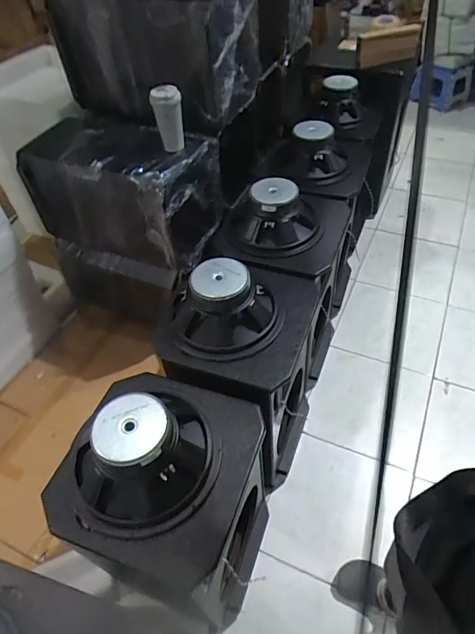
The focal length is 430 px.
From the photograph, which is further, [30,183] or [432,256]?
[432,256]

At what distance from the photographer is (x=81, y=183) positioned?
1343 mm

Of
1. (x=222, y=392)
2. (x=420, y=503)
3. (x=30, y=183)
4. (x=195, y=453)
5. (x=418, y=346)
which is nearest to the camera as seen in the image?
(x=420, y=503)

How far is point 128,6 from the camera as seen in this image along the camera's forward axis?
1185mm

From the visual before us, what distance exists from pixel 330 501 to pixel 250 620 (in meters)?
0.39

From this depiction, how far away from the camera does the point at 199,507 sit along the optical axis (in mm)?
747

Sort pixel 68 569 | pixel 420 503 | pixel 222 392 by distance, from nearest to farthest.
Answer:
pixel 420 503 → pixel 222 392 → pixel 68 569

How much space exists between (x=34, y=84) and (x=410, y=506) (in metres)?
1.75

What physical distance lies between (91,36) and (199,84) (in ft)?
1.21

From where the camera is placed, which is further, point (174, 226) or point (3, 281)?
point (3, 281)

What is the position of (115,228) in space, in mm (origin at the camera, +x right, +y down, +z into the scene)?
(-415, -298, 1460)

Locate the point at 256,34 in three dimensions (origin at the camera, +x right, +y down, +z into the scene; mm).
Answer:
(65, -969, 1476)

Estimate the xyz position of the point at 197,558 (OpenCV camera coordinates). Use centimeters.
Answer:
(-6.6, 39.4, 69.4)

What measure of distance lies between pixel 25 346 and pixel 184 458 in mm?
1133

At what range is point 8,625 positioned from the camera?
2.139 feet

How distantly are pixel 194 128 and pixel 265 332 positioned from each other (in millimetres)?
819

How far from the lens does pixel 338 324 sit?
1.71 m

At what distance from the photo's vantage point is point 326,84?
1.74 meters

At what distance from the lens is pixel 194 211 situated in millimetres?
1414

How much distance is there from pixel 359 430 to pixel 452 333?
599 millimetres

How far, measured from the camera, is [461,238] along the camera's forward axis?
207.7 cm

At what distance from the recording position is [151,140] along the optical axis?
1.48m

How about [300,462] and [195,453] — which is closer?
[195,453]
